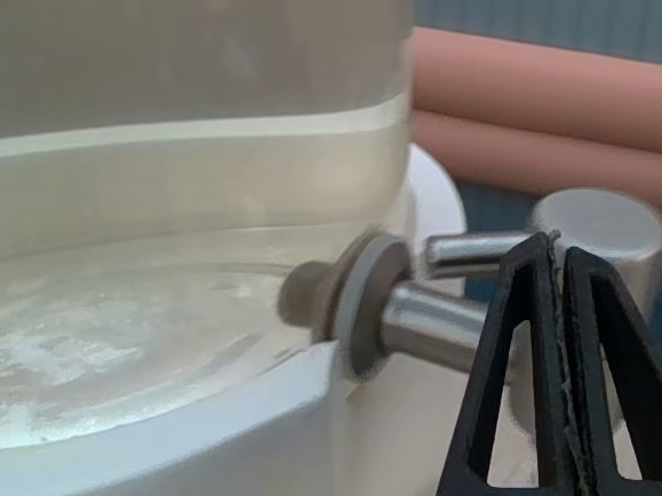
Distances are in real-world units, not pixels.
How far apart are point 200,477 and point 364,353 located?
1.68 inches

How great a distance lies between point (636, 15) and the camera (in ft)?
3.237

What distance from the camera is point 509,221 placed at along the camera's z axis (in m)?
1.184

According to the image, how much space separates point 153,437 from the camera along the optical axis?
139mm

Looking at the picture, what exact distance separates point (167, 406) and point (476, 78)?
3.360 feet

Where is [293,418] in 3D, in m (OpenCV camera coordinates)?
(-0.007, 0.034, 0.151)

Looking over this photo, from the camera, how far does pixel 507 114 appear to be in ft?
3.607

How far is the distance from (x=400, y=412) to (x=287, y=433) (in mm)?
46

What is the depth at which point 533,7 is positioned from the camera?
41.47 inches

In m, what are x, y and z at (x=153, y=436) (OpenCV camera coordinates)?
(-0.031, 0.034, 0.139)

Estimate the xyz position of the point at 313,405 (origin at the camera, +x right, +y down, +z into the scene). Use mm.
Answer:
(-3, 32, 153)

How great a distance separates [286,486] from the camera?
0.156 metres

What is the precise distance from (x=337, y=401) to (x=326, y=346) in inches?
0.53

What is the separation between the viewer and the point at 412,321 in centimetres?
16.3

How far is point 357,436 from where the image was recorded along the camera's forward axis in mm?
171

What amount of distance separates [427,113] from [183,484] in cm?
107.1

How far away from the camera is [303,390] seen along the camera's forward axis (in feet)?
0.499
